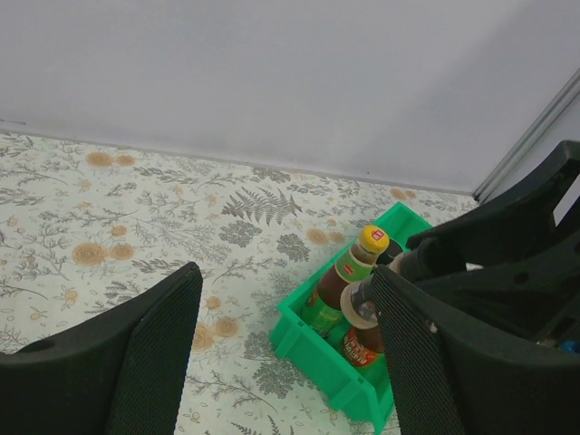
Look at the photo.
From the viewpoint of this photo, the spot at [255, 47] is 63.5 cm away.
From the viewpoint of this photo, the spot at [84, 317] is 44.9 cm away.
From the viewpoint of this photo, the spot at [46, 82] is 59.8 cm away.
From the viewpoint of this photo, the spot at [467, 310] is 23.4 cm away.
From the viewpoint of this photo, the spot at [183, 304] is 12.4 cm away.
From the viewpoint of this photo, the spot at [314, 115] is 75.2 cm away.
